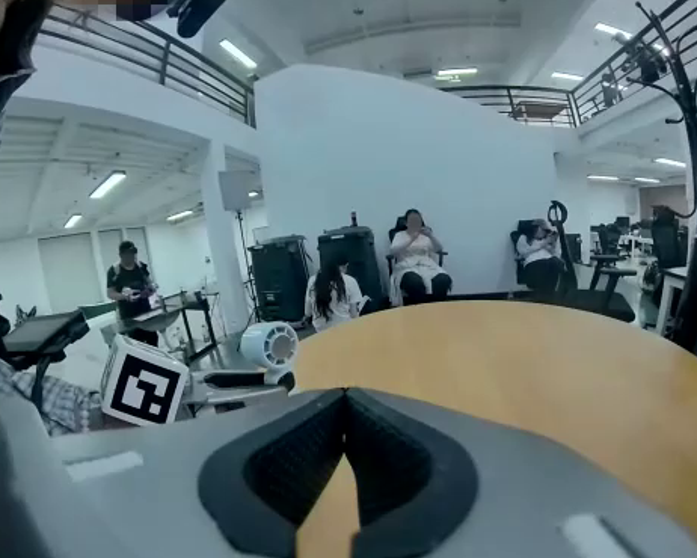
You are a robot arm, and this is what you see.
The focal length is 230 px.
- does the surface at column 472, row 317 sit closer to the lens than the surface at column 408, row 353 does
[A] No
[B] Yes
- [A] No
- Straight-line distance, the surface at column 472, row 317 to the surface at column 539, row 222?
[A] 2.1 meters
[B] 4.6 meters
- [A] 2.1 meters
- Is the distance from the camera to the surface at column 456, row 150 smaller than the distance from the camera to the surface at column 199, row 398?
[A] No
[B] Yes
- [A] No
